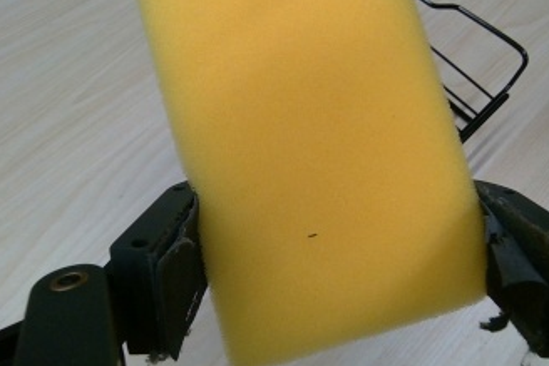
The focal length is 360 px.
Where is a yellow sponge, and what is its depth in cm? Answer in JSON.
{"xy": [317, 137], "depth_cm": 8.8}
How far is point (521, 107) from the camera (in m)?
0.273
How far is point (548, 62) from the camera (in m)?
0.289
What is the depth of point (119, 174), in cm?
24.4
